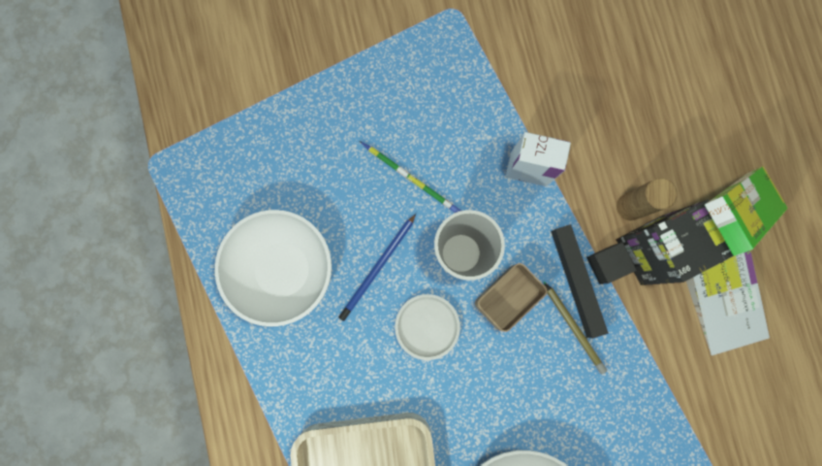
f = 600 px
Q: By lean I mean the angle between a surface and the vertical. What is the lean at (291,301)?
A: 54 deg
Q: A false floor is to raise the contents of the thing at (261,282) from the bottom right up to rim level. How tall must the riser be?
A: 4cm
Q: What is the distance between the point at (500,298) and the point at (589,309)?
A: 10cm
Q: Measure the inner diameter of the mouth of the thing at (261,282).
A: 12cm
